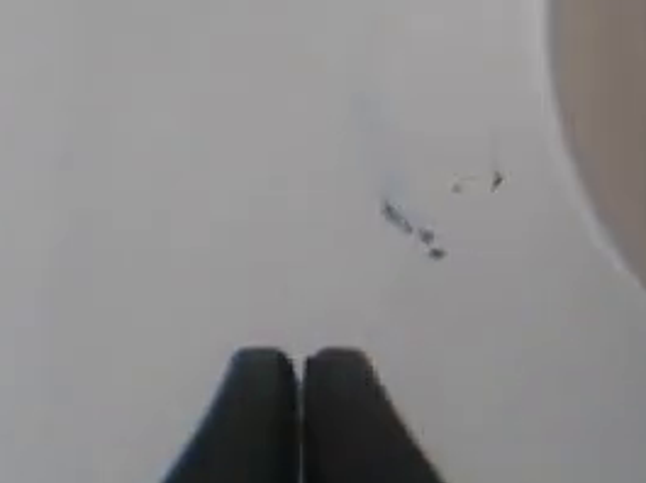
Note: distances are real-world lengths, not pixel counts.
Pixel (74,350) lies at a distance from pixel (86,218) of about 2.3 cm.
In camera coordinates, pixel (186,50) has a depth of 20.2 cm.
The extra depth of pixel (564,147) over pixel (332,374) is 10.1 cm.
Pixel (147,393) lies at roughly 21.0 cm from the camera.
